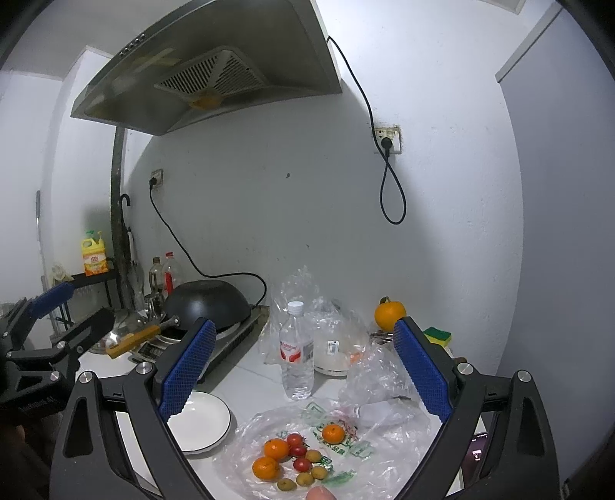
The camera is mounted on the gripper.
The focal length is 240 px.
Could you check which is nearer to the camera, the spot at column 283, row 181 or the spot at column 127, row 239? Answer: spot at column 283, row 181
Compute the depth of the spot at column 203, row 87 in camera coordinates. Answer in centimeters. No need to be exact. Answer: 59
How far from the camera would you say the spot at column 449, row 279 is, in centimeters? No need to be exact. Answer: 66
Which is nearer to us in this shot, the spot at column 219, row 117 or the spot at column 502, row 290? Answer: spot at column 502, row 290
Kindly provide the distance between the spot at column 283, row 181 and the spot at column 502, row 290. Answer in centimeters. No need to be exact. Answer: 87
